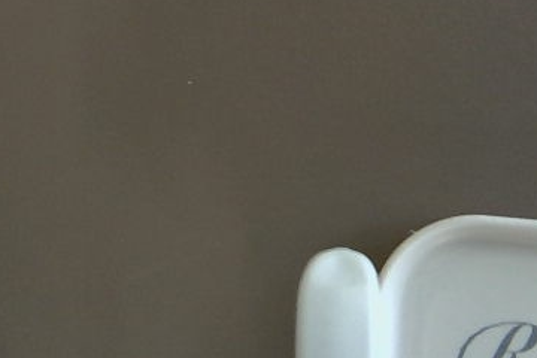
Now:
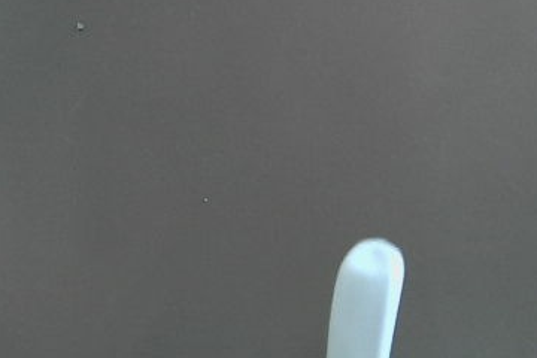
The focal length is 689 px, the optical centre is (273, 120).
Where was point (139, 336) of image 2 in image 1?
out of view
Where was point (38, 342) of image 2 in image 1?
out of view
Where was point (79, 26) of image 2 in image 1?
out of view
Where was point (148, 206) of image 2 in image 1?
out of view
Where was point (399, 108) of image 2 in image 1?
out of view
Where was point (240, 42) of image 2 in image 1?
out of view
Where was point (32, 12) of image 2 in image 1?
out of view
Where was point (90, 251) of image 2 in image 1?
out of view
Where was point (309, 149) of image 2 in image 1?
out of view
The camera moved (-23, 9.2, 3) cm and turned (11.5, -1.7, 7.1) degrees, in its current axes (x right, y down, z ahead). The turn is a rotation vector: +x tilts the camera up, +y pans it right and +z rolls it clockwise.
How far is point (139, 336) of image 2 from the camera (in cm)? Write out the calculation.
In image 1: out of view, so can't triangulate
Depth ≈ 26.5 cm
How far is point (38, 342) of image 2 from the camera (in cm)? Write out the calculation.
In image 1: out of view, so can't triangulate
Depth ≈ 27.5 cm
